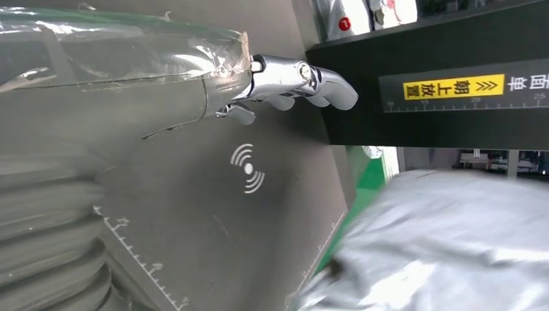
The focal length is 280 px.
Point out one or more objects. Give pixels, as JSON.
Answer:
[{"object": "grey parcel", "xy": [447, 246]}]

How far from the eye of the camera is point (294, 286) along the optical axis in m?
0.360
